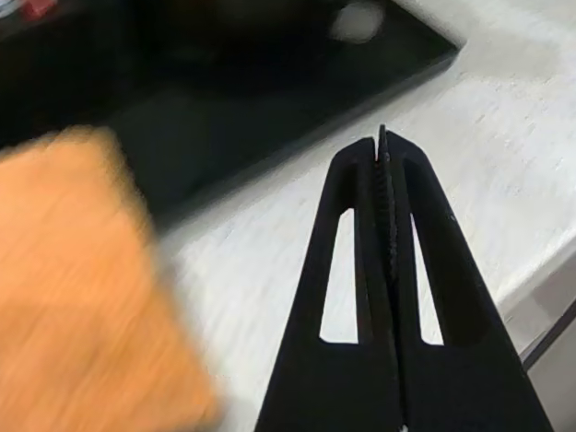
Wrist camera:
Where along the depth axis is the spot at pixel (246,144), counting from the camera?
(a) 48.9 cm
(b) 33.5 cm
b
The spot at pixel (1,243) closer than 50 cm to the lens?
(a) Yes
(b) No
a
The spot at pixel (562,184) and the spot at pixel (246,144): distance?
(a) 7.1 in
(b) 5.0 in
a
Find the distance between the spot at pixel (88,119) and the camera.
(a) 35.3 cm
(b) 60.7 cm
a
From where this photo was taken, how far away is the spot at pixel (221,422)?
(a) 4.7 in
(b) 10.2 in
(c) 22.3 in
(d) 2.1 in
b
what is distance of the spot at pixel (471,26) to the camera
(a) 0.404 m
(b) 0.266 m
a
